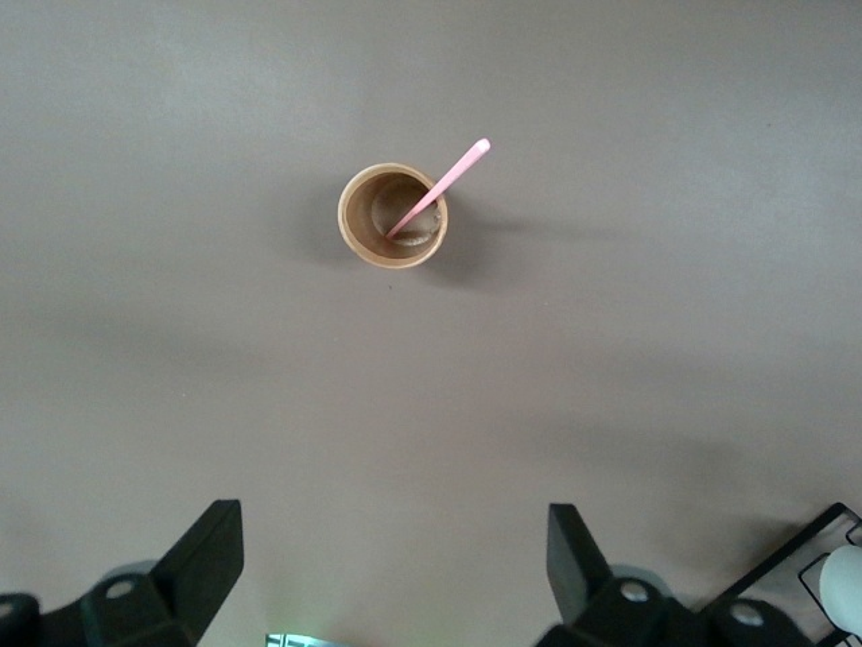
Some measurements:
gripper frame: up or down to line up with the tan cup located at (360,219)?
up

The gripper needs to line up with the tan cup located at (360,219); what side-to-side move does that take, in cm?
left: 5.1 cm

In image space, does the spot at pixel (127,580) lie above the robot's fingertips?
no

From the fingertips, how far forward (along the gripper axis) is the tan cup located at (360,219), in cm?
30.5 cm

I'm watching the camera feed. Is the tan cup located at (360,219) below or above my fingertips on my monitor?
above

